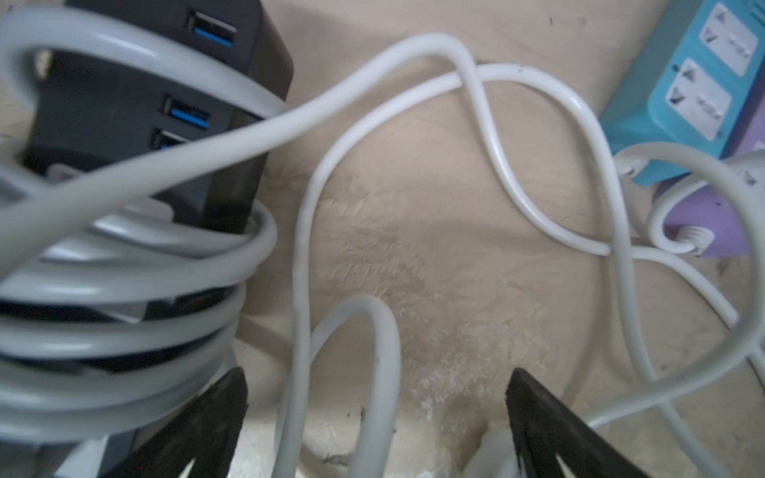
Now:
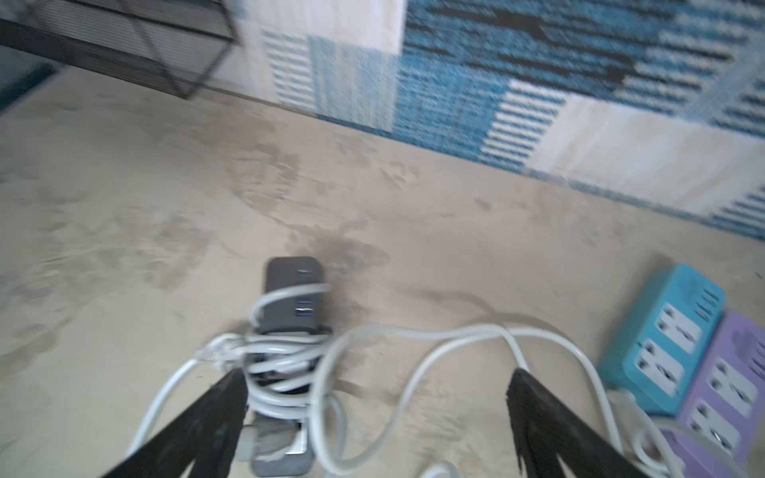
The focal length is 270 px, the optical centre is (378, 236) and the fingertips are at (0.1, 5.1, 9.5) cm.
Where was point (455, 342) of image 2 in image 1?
[383, 110]
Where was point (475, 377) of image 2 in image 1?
[423, 167]
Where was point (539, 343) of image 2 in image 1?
[519, 96]
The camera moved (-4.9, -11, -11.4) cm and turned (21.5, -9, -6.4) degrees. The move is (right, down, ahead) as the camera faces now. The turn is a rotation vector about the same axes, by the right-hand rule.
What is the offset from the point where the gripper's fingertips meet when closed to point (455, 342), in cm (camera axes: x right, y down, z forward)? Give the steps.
Same point in image 1: (383, 110)
Lens distortion: small, but non-square pixels can throw off triangulation
Depth by eye ≈ 28.3 cm
Right of the camera ≈ 8.1 cm
Down from the camera ≈ 10.4 cm
From the fingertips = (right, down, depth) - fingertips = (8.1, 10.4, 28.3) - (0.1, 5.1, 9.5) = (8.0, 5.3, 18.8) cm
Would the fingertips close on that exact spot? no
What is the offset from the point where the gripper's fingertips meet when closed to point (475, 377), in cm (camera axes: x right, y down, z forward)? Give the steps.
Same point in image 1: (423, 167)
Lens distortion: small, but non-square pixels can throw off triangulation
Depth by eye ≈ 26.9 cm
Right of the camera ≈ 9.7 cm
Down from the camera ≈ 13.1 cm
From the fingertips = (right, down, depth) - fingertips = (9.7, 13.1, 26.9) - (0.1, 5.1, 9.5) = (9.6, 8.0, 17.4) cm
Would the fingertips close on that exact spot? no
